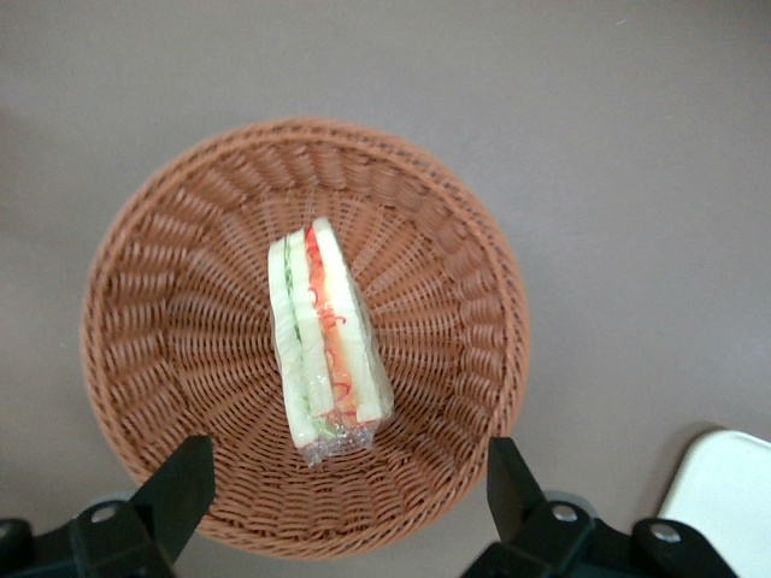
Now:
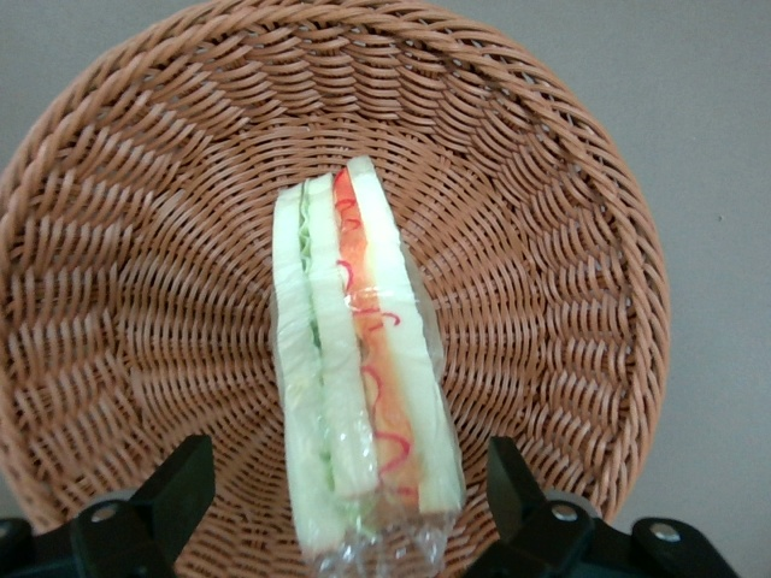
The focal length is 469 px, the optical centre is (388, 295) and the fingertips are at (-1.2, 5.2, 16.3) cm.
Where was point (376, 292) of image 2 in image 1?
[331, 305]
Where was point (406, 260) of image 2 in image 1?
[350, 284]
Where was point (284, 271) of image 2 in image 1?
[277, 296]
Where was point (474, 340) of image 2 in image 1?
[409, 331]
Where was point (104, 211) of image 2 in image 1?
[157, 265]
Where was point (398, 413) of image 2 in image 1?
[344, 371]
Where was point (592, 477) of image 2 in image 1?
[489, 415]
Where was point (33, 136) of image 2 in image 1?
[115, 225]
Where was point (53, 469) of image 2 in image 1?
[137, 436]
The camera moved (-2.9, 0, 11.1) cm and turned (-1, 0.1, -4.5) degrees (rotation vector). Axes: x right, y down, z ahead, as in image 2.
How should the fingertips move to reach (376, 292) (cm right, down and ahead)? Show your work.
Same point in image 1: (331, 305)
Lens distortion: small
Without the rotation = (331, 305) rotated by (1, -0.1, 4.5) degrees = (330, 292)
Parallax in x = 330 − 376 = -46 px
Pixels from centre = 330 − 388 = -58 px
Depth = (focal length × move right − pixels from centre × move ahead) ÷ parallax = (469 × (-2.9) − (-58) × 11.1) ÷ (-46) = (-1360.1 − (-643.8)) ÷ (-46) = -716.3 ÷ (-46) = 15.6 cm
Right of the camera = (x − centre x) × depth ÷ focal length = (376 − 388) × 15.6 ÷ 469 = -0.4 cm
Down from the camera = (y − centre y) × depth ÷ focal length = (292 − 295) × 15.6 ÷ 469 = -0.1 cm
Offset = (right, down, depth) − fingertips = (-0.4, -0.1, 15.6) − (-1.2, 5.2, 16.3) = (0.8, -5.3, -0.7) cm
Between the fingers? no
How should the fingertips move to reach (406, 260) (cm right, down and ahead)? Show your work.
Same point in image 1: (350, 284)
Lens distortion: small
Without the rotation = (350, 284) rotated by (1, -0.1, 4.5) degrees = (350, 273)
Parallax in x = 350 − 406 = -56 px
Pixels from centre = 350 − 388 = -38 px
Depth = (focal length × move right − pixels from centre × move ahead) ÷ parallax = (469 × (-2.9) − (-38) × 11.1) ÷ (-56) = (-1360.1 − (-421.8)) ÷ (-56) = -938.3 ÷ (-56) = 16.8 cm
Right of the camera = (x − centre x) × depth ÷ focal length = (406 − 388) × 16.8 ÷ 469 = 0.6 cm
Down from the camera = (y − centre y) × depth ÷ focal length = (260 − 295) × 16.8 ÷ 469 = -1.3 cm
Offset = (right, down, depth) − fingertips = (0.6, -1.3, 16.8) − (-1.2, 5.2, 16.3) = (1.8, -6.5, 0.5) cm
Between the fingers? no
